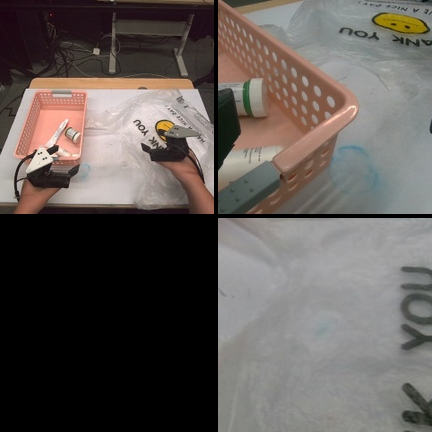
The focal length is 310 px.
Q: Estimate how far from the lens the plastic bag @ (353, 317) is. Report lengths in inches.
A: Roughly 8.0 inches.
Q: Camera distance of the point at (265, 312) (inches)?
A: Roughly 8.3 inches.
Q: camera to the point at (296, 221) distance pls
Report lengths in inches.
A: Roughly 10.7 inches.
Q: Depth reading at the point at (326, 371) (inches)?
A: Roughly 7.1 inches.
